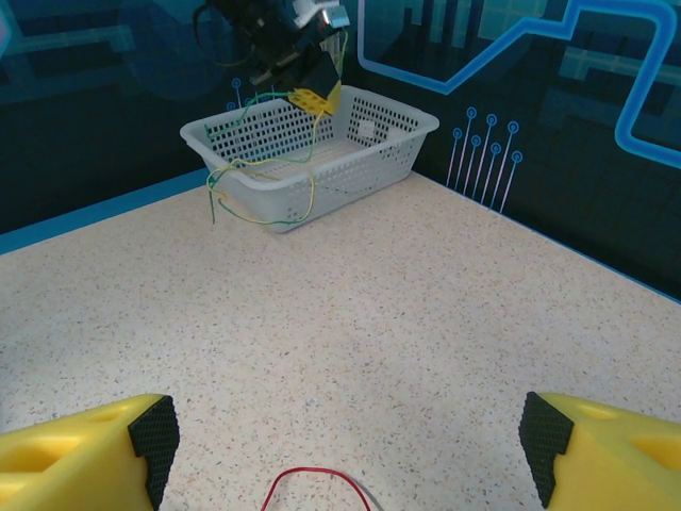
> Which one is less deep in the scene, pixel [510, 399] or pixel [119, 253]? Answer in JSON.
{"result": "pixel [510, 399]"}
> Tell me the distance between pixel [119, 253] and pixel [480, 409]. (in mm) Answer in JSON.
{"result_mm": 493}
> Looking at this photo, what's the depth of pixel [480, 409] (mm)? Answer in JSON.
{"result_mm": 389}
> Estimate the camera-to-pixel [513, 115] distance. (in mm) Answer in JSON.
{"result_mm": 590}
